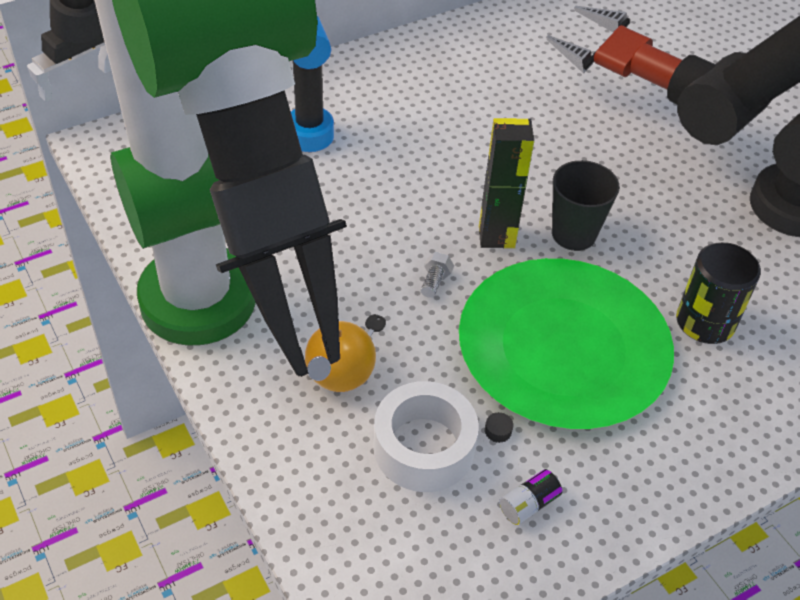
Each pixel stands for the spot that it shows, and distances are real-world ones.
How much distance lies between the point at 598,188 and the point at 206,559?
1028mm

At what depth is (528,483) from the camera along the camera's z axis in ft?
3.667

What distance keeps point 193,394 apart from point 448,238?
395 mm

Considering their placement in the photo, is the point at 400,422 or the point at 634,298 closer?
the point at 400,422

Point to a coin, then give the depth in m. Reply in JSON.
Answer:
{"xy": [319, 368], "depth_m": 0.828}

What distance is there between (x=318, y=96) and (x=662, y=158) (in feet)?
1.622

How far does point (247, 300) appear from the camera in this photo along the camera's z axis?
126.1 cm

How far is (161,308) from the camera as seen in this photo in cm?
124.5

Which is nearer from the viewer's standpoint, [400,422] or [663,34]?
[400,422]

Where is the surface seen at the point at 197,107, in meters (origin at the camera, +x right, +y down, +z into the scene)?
(-0.140, -0.133, 0.729)

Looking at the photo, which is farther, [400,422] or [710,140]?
[710,140]

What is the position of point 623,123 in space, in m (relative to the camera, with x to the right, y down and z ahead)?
(0.327, -0.258, 1.547)

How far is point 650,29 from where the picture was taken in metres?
1.698

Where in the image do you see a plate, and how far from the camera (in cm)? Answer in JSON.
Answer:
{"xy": [566, 343], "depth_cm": 127.4}

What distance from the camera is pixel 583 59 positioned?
1491 mm

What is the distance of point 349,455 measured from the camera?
116.7 centimetres

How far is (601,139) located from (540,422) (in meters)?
0.519

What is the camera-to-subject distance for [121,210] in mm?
1394

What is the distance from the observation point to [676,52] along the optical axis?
1662 millimetres
